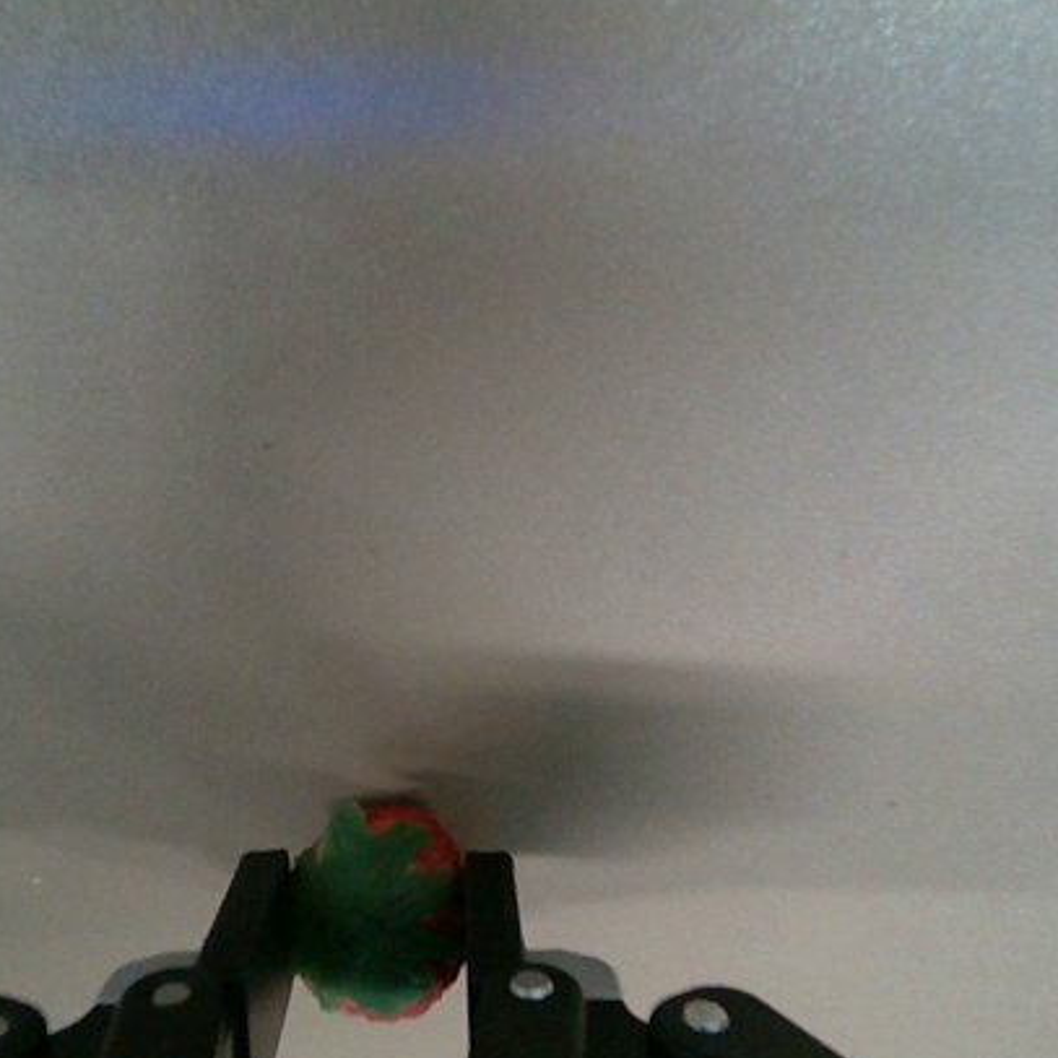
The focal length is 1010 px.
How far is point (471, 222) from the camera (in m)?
0.116
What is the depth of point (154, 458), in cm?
13.6
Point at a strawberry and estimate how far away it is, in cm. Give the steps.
Pixel: (380, 944)
Endpoints: (376, 796), (376, 1020)
Apparent size = 1020 - 796 = 224 px
Physical size: about 3.2 cm
Distance from the camera = focal length * physical size / apparent size = 1010 * 3.2 / 224 = 14.4 cm
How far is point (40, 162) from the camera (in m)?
0.117
